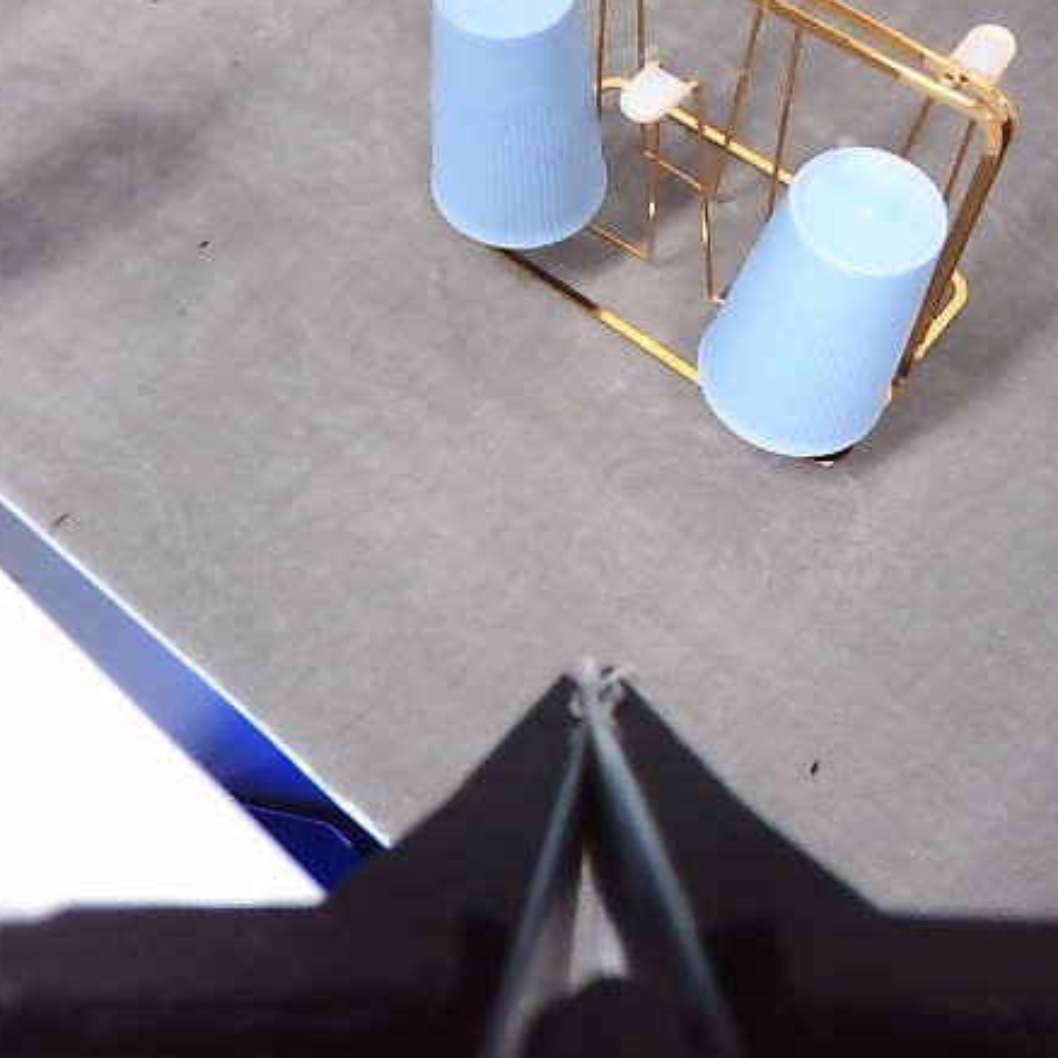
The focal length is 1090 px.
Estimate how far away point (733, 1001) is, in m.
0.07
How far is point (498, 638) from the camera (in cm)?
46.4
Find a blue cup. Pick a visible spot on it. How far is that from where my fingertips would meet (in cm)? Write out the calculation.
Where the fingertips would meet: pixel (600, 699), depth ≈ 13.4 cm
Blue cup: pixel (515, 117), depth ≈ 42.6 cm
Forward = object depth - fingertip depth = 42.6 - 13.4 = 29.2 cm
Right of the fingertips ≈ -3.3 cm
Down from the fingertips ≈ -17.1 cm
Distance = sqrt(forward^2 + right^2 + down^2) = sqrt(29.2^2 + (-3.3)^2 + (-17.1)^2) = 34.0 cm
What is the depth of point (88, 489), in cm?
49.3
